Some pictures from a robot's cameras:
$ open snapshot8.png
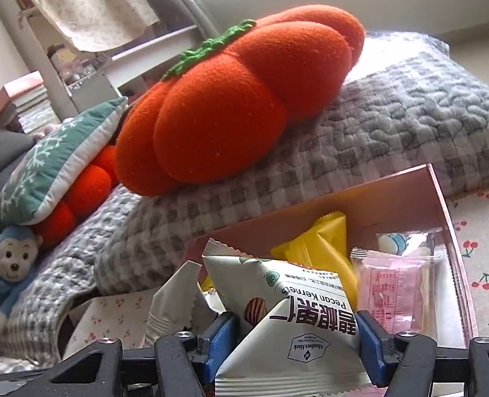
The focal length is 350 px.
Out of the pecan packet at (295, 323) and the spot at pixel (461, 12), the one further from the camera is the spot at pixel (461, 12).
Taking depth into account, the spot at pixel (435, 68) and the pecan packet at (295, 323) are 40.0 cm apart.
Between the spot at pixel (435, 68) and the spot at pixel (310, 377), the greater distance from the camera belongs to the spot at pixel (435, 68).
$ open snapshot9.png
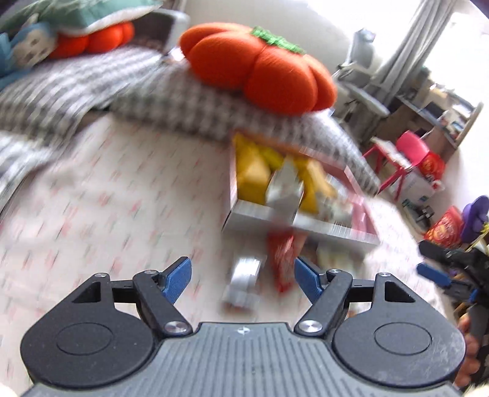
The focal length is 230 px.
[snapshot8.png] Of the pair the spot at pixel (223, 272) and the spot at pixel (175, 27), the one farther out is the spot at pixel (175, 27).
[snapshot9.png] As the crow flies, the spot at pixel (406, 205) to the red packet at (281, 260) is 178.7 cm.
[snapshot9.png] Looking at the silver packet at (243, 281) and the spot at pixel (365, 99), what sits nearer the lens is the silver packet at (243, 281).
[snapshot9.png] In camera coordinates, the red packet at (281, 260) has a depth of 24.8 cm.
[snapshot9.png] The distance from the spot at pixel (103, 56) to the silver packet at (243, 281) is 58.1 cm.
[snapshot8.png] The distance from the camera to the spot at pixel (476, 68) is 127.6 cm.
